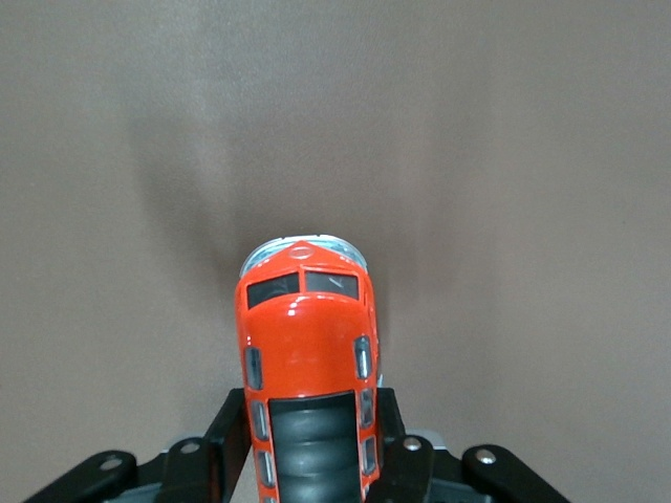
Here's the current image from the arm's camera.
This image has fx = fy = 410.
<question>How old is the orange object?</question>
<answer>I can't tell its age from the photo.</answer>
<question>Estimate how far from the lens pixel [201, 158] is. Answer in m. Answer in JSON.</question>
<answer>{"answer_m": 0.158}</answer>
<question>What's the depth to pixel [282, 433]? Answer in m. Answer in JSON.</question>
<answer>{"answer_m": 0.128}</answer>
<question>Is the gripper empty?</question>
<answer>No, it has an object between its jaws.</answer>
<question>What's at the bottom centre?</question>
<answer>A toy bus</answer>
